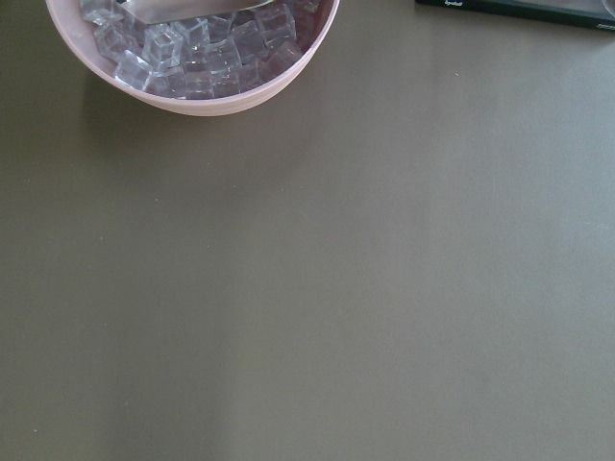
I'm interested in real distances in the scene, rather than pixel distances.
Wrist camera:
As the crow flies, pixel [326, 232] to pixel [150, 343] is 6.7 in.
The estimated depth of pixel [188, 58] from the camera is 13.0 in.
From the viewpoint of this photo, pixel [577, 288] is 15.2 in away.
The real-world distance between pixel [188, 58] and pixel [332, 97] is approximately 5.0 in.
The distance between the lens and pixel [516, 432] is 14.5 in.
